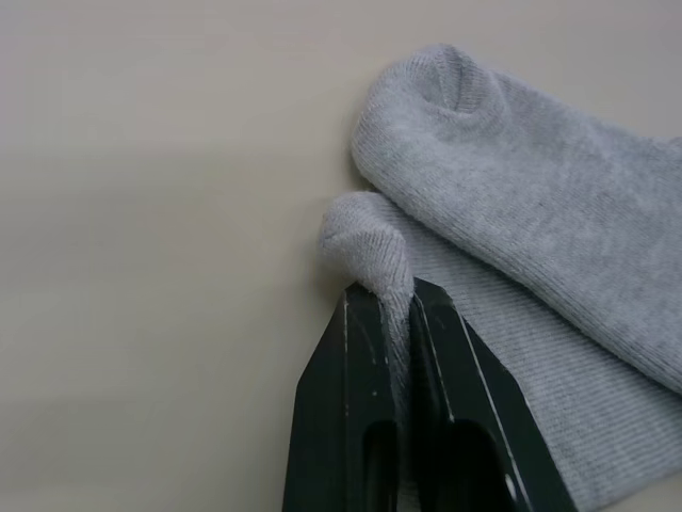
Camera-to-spot at x=516, y=347 range? No need to be exact.
9 centimeters
Give me the depth of the spot at x=529, y=140. No need to be exact.
12 centimeters
What's the camera depth reading for the spot at x=632, y=352? No need to be exact.
9 centimeters
Check whether the distance from the camera to the spot at x=587, y=164 exceeds 5 centimeters. Answer yes or no.
Yes
